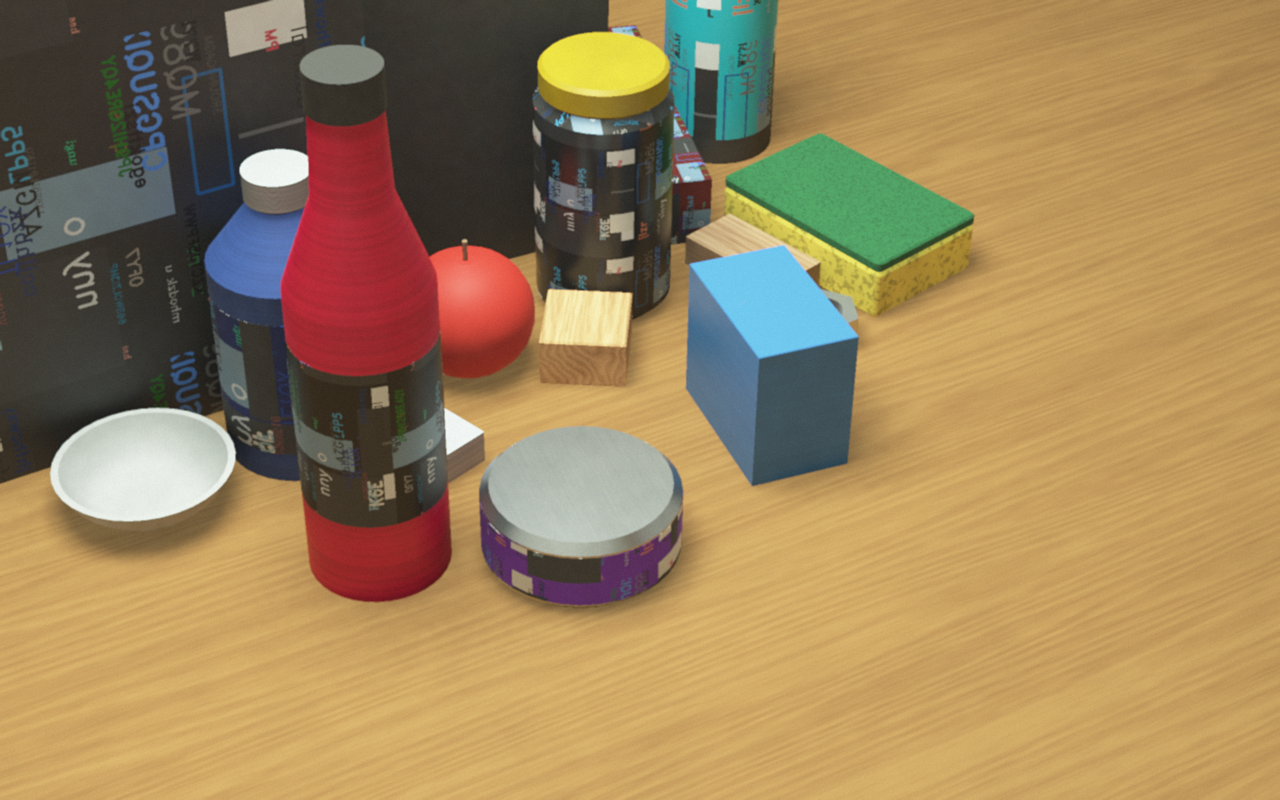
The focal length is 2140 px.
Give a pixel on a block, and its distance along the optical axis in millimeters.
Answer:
(770,364), 905 millimeters

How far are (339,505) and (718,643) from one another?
0.162m

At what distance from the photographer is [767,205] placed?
42.29 inches

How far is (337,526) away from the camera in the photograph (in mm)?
858

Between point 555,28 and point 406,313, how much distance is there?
0.882ft

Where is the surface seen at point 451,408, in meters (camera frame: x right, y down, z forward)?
(-0.087, 0.004, 0.985)

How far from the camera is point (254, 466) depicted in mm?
943

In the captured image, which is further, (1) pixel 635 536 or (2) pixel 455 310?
(2) pixel 455 310

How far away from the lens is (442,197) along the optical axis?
3.435 feet

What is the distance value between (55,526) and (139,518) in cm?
5.1

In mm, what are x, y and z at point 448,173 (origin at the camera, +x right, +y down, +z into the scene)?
(-93, -110, 1041)

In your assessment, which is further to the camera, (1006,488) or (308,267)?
(1006,488)

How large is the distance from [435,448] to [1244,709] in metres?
0.334

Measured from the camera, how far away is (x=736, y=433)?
3.104ft

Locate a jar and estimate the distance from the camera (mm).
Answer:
(604, 168), 982 mm

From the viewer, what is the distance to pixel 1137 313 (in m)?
1.055

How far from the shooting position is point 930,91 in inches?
48.62

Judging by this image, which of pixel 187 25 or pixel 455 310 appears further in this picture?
pixel 455 310

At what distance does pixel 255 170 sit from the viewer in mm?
883
